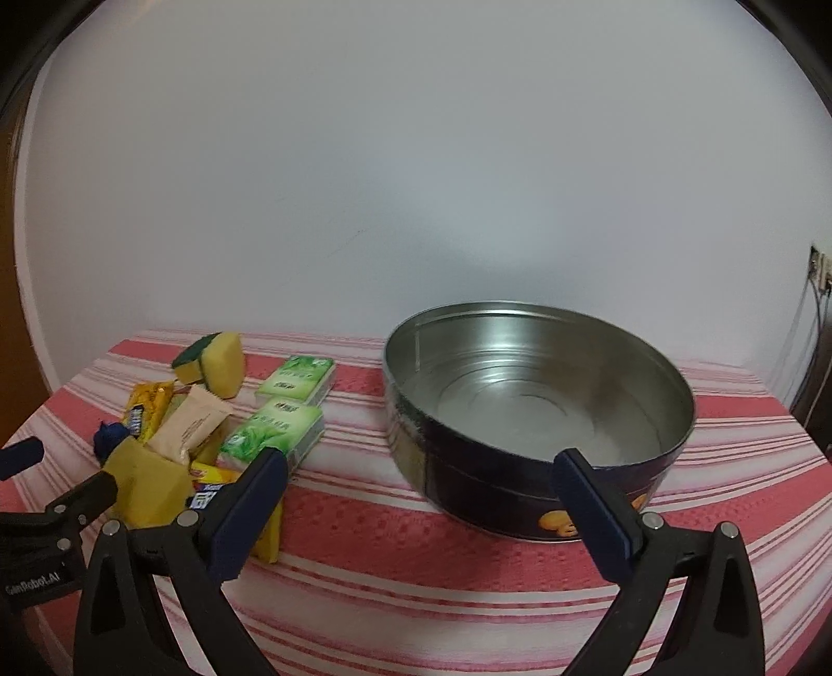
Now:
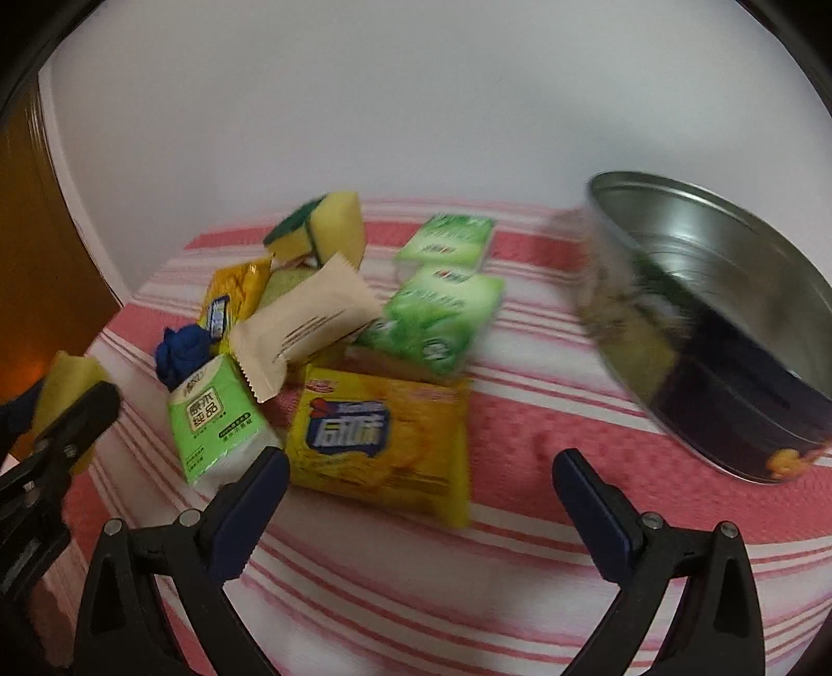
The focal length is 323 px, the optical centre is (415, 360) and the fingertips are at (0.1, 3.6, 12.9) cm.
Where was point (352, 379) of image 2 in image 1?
[214, 470]
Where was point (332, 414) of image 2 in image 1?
[201, 490]
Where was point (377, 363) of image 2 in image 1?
[233, 463]
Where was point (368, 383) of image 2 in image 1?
[223, 473]
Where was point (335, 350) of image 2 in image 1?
[209, 453]
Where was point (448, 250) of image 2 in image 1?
[290, 387]
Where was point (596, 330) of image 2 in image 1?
[392, 442]
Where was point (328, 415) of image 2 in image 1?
[199, 491]
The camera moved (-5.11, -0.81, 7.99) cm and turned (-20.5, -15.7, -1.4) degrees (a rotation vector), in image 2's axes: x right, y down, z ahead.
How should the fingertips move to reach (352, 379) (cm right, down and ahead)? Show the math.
Match in image 1: (214, 470)
Lens distortion: too large to triangulate
Depth ~ 14.8 cm
Right of the camera = (x - centre x) * depth / focal length = (352 - 415) * 14.8 / 323 = -2.9 cm
Down from the camera = (y - centre y) * depth / focal length = (379 - 360) * 14.8 / 323 = 0.9 cm
From the fingertips = (right, down, depth) - fingertips = (-2.9, 0.9, 14.8) - (0.1, 3.6, 12.9) = (-3.0, -2.7, 1.9) cm
If I closed now, would that point be between the fingertips? no
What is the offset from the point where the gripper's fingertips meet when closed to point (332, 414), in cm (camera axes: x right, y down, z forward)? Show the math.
Match in image 1: (201, 490)
Lens distortion: too large to triangulate
Depth ~ 13.8 cm
Right of the camera ~ -3.7 cm
Down from the camera ~ 2.4 cm
From the fingertips = (right, down, depth) - fingertips = (-3.7, 2.4, 13.8) - (0.1, 3.6, 12.9) = (-3.8, -1.2, 0.9) cm
If I closed now, would that point be between the fingertips? maybe
